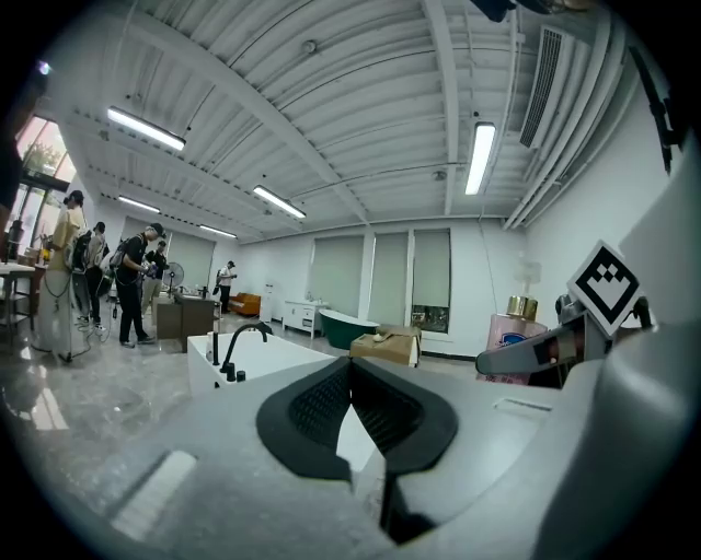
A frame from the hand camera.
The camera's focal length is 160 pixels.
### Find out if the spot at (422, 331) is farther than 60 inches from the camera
Yes

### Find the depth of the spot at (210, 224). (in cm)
405.6 centimeters

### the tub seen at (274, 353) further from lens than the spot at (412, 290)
No

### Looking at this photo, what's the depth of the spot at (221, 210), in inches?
142.0 inches

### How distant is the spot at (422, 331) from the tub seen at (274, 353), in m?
2.803 meters

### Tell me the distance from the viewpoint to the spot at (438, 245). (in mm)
3162 millimeters

